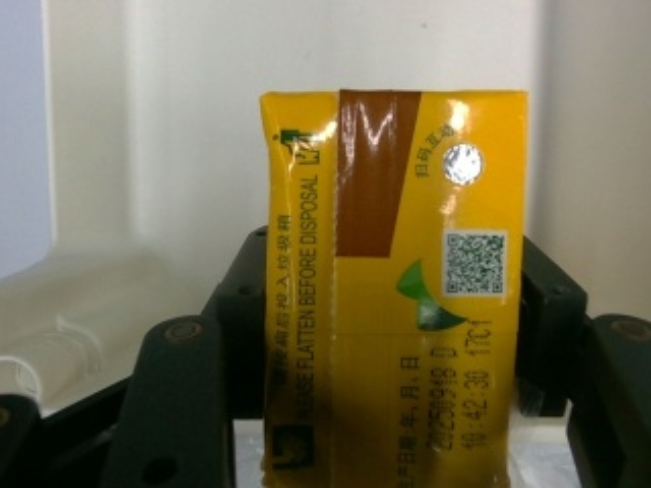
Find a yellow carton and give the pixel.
(395, 275)
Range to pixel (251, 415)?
roughly 79 millimetres
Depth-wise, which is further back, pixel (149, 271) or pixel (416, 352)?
pixel (149, 271)
